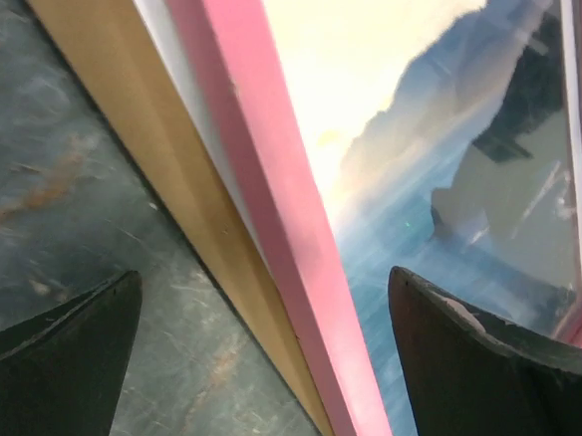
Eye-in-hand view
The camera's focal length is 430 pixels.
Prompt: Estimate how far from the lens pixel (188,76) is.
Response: The depth is 12.9 centimeters.

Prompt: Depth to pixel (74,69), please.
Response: Somewhere near 12.4 centimeters.

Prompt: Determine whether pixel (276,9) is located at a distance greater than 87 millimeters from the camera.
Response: yes

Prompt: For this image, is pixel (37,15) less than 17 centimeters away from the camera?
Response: yes

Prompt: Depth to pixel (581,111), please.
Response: Depth: 35.0 centimeters.

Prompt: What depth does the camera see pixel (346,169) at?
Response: That's 20.0 centimeters.

